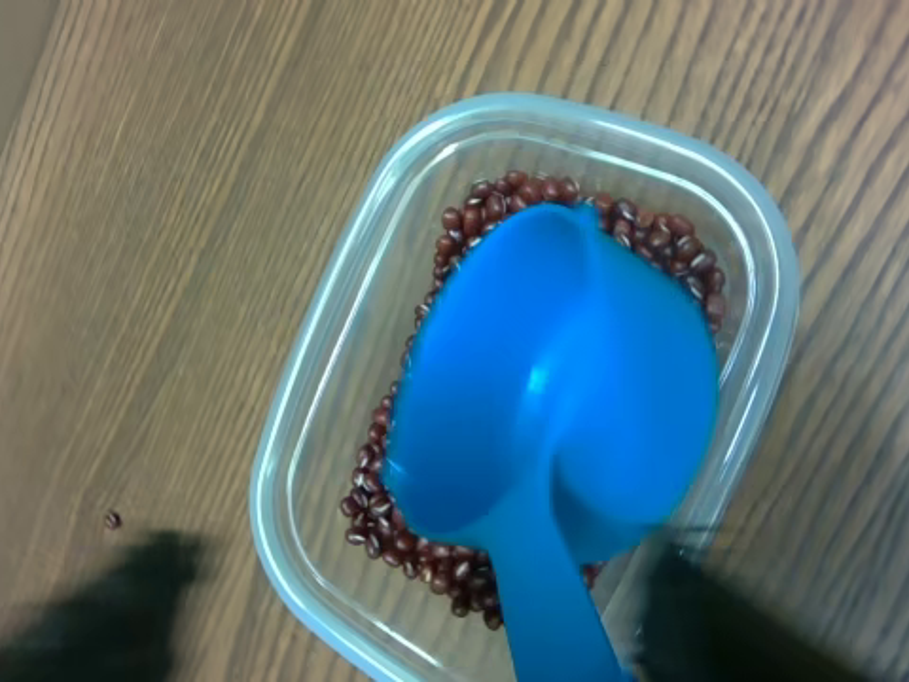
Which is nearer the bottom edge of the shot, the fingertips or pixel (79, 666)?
pixel (79, 666)
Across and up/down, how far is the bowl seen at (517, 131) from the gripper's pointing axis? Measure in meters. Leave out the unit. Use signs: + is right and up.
[0.026, 0.052]
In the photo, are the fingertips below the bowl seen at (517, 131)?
yes
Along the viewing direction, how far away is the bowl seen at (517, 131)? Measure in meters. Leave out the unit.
0.170
